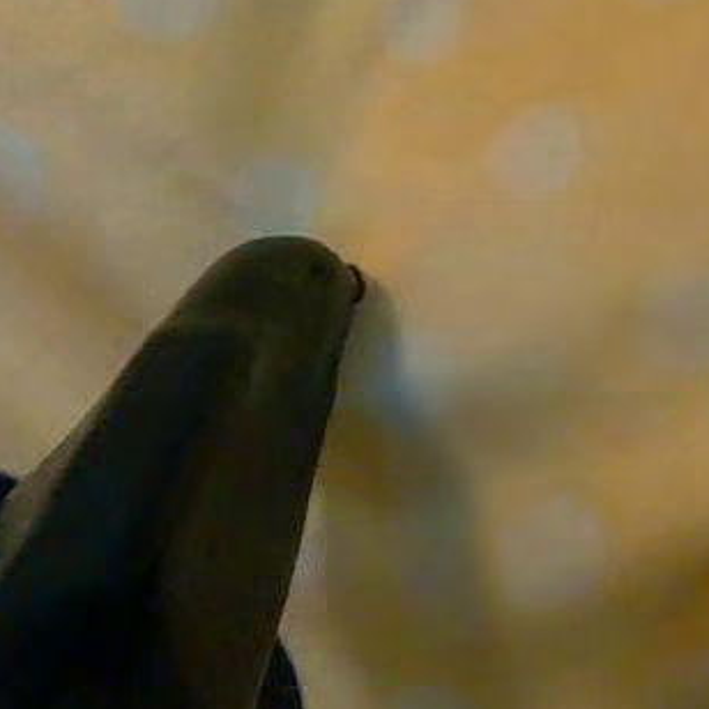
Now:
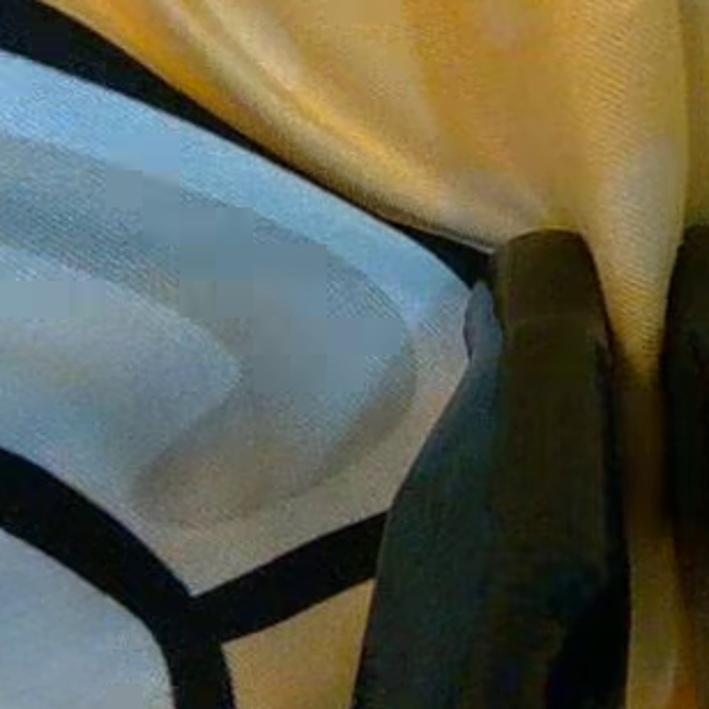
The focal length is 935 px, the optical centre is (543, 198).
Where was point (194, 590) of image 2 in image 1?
out of view
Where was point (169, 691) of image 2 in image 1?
out of view
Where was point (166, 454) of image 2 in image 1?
out of view
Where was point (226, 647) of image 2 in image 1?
out of view
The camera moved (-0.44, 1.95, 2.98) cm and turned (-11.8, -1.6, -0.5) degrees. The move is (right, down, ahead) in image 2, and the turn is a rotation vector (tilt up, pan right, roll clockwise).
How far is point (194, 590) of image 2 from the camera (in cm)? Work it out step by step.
Match in image 1: out of view, so can't triangulate
Depth by eye ≈ 10.5 cm
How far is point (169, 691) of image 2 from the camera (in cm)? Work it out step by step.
Match in image 1: out of view, so can't triangulate
Depth by eye ≈ 10.7 cm
